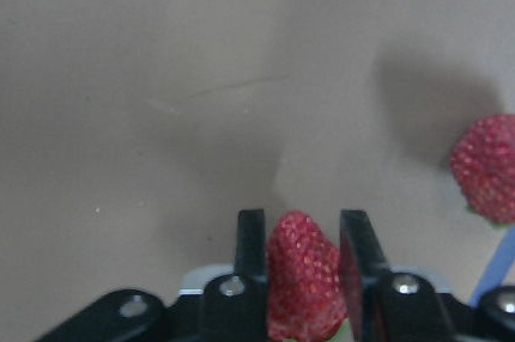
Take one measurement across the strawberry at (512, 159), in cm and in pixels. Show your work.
Physical span: about 3.0 cm
Edges: (512, 115), (512, 224)
Span in the image = 224 - 115 = 109 px
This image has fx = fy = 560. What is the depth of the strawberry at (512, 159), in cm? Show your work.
Distance = focal length * physical span / span in the image = 560 * 3.0 / 109 = 15.4 cm
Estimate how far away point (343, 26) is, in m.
0.148
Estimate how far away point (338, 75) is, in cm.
15.3
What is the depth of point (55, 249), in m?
0.159
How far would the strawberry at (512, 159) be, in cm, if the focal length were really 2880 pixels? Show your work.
Distance = focal length * physical span / span in the image = 2880 * 3.0 / 109 = 79.3 cm
